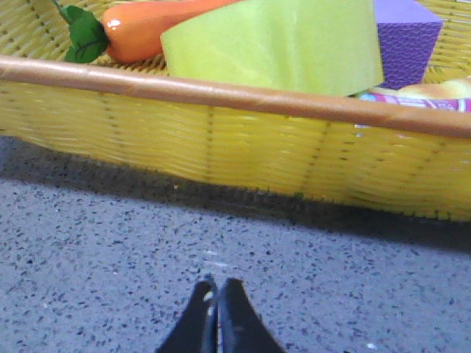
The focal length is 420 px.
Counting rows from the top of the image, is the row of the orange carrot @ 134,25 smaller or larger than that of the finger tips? Smaller
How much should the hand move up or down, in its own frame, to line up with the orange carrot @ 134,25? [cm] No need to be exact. Up 8 centimeters
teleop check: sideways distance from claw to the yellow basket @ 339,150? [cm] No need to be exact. Right 5 centimeters
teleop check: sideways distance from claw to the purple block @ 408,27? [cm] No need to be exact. Right 13 centimeters
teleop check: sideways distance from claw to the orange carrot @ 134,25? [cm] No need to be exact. Left 6 centimeters
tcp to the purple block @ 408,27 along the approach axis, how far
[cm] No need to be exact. 20 centimeters
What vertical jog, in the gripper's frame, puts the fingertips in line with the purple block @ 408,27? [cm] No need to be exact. Up 8 centimeters
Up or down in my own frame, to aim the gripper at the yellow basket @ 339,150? Up
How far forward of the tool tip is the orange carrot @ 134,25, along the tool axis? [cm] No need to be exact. 23 centimeters
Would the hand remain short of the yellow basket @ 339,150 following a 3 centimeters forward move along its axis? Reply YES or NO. YES
